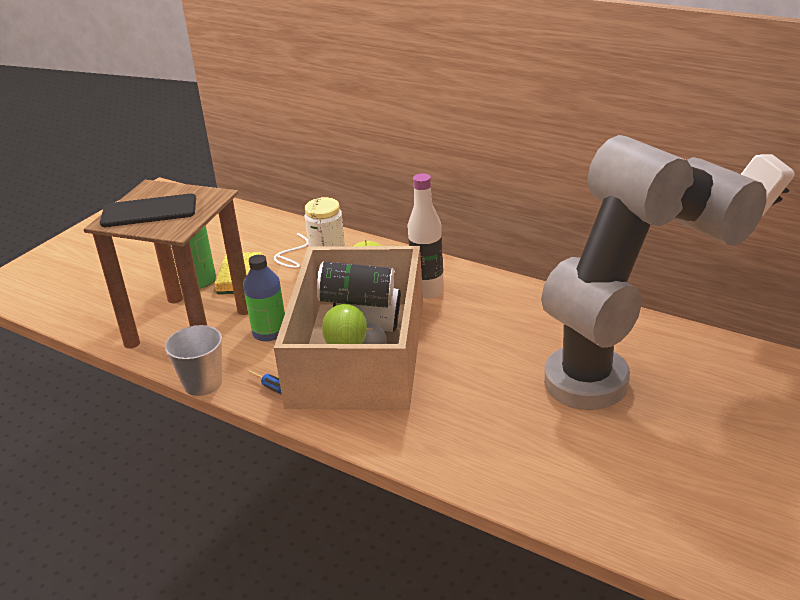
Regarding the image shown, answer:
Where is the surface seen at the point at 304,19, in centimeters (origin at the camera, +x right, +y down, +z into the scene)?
(-20.2, -59.4, 198.8)

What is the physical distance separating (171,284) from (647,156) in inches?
35.43

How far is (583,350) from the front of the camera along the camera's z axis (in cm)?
140.7

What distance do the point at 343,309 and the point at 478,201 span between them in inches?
23.12

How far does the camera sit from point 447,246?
2089 mm

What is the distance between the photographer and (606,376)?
1.44m

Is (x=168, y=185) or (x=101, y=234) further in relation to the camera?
(x=168, y=185)

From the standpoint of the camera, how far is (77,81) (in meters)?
4.74

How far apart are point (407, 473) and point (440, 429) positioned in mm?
104

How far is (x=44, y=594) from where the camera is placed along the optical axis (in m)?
2.03

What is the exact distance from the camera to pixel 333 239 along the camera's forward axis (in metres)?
1.80

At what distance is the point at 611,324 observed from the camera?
4.465ft

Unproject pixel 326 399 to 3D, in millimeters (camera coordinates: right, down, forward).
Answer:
(-115, 156, 1467)

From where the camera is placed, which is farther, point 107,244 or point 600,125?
point 600,125

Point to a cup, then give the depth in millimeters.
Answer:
(201, 368), 1487 millimeters

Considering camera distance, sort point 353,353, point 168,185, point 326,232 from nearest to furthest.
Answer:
1. point 353,353
2. point 168,185
3. point 326,232

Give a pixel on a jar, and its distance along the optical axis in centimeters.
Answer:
(324, 223), 177.2 centimeters

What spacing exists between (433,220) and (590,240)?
360 millimetres

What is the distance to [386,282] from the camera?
1.51 meters
